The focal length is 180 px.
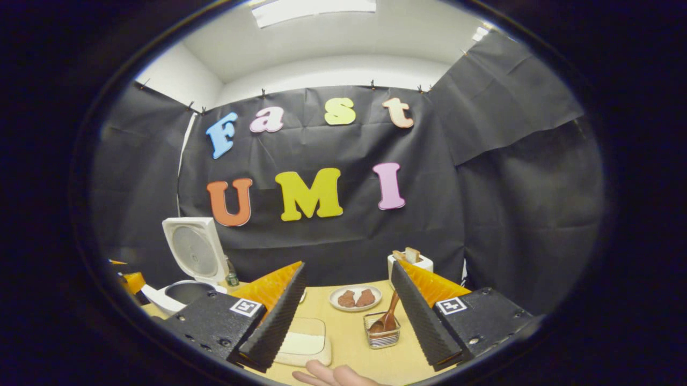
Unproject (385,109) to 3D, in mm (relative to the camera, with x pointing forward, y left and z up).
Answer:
(1029, -273, 677)

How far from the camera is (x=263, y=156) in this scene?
914 mm

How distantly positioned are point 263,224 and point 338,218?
1.409ft

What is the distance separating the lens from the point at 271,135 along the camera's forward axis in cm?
93.0

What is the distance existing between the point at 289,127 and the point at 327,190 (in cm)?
50.2

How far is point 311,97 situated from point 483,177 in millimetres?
1226

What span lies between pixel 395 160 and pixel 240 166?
3.107ft

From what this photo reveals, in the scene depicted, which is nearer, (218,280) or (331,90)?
(218,280)

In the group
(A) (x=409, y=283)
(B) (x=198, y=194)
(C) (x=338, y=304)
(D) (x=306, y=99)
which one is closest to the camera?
(A) (x=409, y=283)

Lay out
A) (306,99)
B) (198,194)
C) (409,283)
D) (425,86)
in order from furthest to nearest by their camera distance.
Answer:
(425,86) → (306,99) → (198,194) → (409,283)

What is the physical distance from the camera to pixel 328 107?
983mm

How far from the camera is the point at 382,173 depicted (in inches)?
39.22

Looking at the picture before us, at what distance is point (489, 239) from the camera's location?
2.265 feet

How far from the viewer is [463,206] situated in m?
0.927

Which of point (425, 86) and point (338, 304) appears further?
point (425, 86)

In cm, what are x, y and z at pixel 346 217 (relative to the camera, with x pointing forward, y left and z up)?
(96.5, -0.6, -13.8)

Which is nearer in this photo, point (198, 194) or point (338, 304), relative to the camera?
point (338, 304)

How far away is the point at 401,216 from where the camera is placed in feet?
3.268

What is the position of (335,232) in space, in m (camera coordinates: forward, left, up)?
(0.947, 0.054, -0.236)

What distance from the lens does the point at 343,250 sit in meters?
0.940

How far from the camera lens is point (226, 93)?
129.2cm

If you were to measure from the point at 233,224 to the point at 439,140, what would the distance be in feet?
4.788

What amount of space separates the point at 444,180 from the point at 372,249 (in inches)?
26.24
